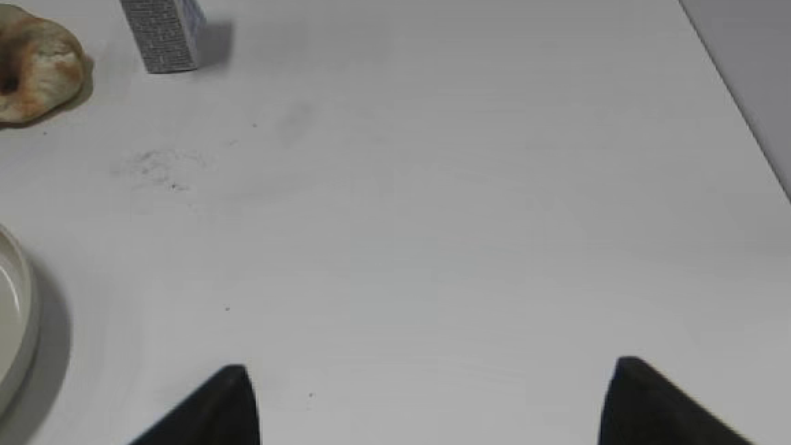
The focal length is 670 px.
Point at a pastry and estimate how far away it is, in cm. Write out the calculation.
Pixel: (37, 63)
Edges: (45, 18), (45, 117)
Apparent span = 117 - 18 = 99 px
Real span ≈ 7.1 cm
Depth = focal length × real span / apparent span = 670 × 7.1 / 99 = 48.1 cm
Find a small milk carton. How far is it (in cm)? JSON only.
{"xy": [160, 18], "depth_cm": 46.8}
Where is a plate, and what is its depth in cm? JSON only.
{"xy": [13, 323], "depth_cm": 36.5}
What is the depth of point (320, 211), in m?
0.431
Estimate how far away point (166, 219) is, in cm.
42.7
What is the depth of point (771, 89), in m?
0.453
